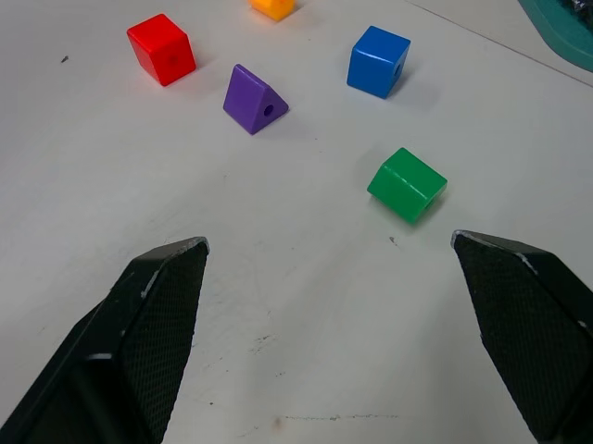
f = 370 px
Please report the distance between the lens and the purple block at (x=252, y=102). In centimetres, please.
21.5 centimetres.
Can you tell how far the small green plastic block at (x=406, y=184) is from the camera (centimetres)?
18.1 centimetres.
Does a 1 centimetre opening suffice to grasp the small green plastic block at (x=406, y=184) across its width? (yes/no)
No.
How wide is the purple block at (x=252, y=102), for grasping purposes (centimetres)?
3.4 centimetres.
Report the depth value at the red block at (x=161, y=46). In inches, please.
8.9 inches.
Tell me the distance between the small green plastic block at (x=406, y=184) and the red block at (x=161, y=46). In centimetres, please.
17.3 centimetres.
